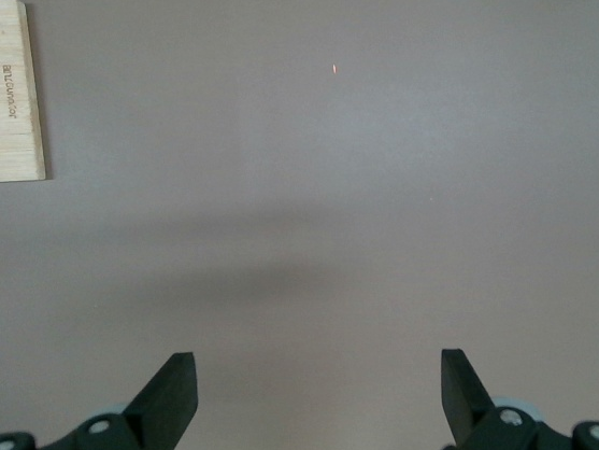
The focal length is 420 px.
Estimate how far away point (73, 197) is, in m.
0.589
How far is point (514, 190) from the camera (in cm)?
61.1
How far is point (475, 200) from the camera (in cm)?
61.0
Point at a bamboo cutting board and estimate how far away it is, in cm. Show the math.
Location: (23, 164)
Opposite edges: (22, 3), (22, 180)
Size in pixels = 180 − 3 = 177 px
True size ≈ 23.7 cm
Distance from the camera = focal length × true size / size in pixels = 420 × 23.7 / 177 = 56.2 cm
